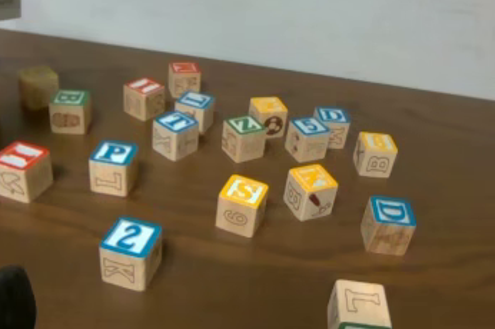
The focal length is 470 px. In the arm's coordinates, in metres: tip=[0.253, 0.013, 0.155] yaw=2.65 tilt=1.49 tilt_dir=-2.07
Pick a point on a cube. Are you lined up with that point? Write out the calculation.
Cube: at (358, 305)
Where the gripper would land, going straight down: below the image
Gap right in the image ~ 0.068 m
Gap up in the image ~ 0.121 m
Image right, in the arm's axes = (cos(yaw), sin(yaw)) = (cos(2.65), sin(2.65)) = (-0.882, 0.472)
Image up, in the arm's axes = (-sin(yaw), cos(yaw)) = (-0.472, -0.882)
Move = gap right * image right + gap up * image up = 0.068 * (-0.882, 0.472) + 0.121 * (-0.472, -0.882) = (-0.117, -0.075) m
Goal = tip + move = (0.253, 0.013) + (-0.117, -0.075) = (0.136, -0.062) m
Length of the move = sqrt((-0.117)**2 + (-0.075)**2) = 0.139 m
Lined up (within 0.02 m)? 0.139 >= 0.02, so no
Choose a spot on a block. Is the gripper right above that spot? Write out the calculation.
Block: at (132, 242)
Where the gripper would land, going straight down: below the image
Gap right in the image ~ -0.068 m
Gap up in the image ~ 0.150 m
Image right, in the arm's axes = (cos(yaw), sin(yaw)) = (cos(2.65), sin(2.65)) = (-0.882, 0.472)
Image up, in the arm's axes = (-sin(yaw), cos(yaw)) = (-0.472, -0.882)
Move = gap right * image right + gap up * image up = -0.068 * (-0.882, 0.472) + 0.150 * (-0.472, -0.882) = (-0.011, -0.164) m
Goal = tip + move = (0.253, 0.013) + (-0.011, -0.164) = (0.242, -0.151) m
Length of the move = sqrt((-0.011)**2 + (-0.164)**2) = 0.164 m
Lined up (within 0.02 m)? 0.164 >= 0.02, so no
